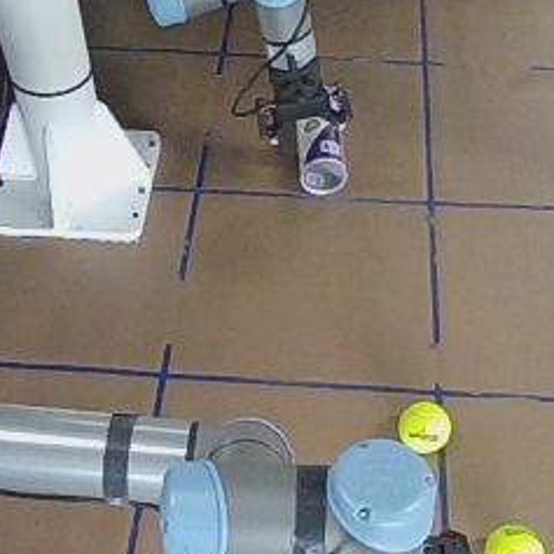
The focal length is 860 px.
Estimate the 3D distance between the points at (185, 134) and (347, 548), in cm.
115.3
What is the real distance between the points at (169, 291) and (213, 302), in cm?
7.4
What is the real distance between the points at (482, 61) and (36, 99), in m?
0.90
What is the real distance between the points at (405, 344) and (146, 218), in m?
0.48
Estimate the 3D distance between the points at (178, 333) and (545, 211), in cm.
65.9
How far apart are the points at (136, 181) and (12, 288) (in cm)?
28.5
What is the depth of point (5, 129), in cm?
140.3
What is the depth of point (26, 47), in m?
1.21
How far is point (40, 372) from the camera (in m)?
1.26
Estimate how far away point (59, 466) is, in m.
0.72
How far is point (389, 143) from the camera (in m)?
1.56
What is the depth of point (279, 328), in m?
1.30
